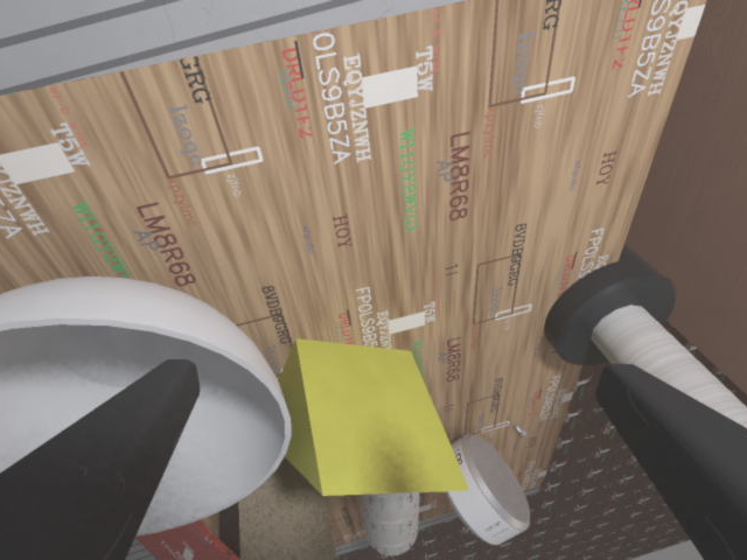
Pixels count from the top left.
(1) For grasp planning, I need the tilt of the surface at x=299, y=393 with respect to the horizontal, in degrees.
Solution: About 89 degrees
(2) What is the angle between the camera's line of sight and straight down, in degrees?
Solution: About 43 degrees
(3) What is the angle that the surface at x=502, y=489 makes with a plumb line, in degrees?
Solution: About 0 degrees
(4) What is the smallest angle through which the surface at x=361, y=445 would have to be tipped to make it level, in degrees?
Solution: About 90 degrees
